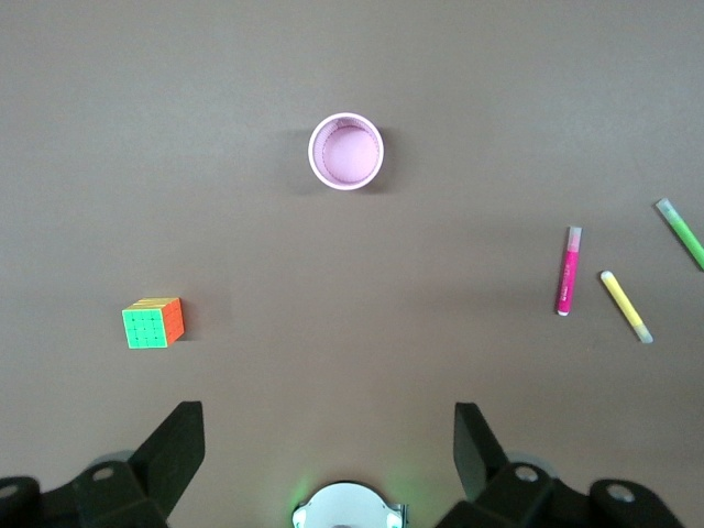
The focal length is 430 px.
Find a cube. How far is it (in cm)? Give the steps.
Location: (152, 321)
Endpoints: (150, 299), (156, 347)
Size in the image = sqrt((156 - 150)**2 + (347 - 299)**2) = 48 px
True size ~ 7.3 cm
Depth = focal length * true size / size in the image = 430 * 7.3 / 48 = 65.4 cm
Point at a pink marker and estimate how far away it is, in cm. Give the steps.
Location: (575, 231)
Endpoints: (562, 315), (576, 227)
Size in the image = sqrt((576 - 562)**2 + (315 - 227)**2) = 89 px
True size ~ 13.1 cm
Depth = focal length * true size / size in the image = 430 * 13.1 / 89 = 63.3 cm
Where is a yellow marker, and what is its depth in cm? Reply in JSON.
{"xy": [609, 281], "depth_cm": 61.7}
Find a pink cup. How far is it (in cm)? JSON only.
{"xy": [345, 147], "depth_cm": 59.3}
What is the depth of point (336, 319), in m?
0.66
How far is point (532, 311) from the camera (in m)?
0.64
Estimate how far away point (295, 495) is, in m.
0.73
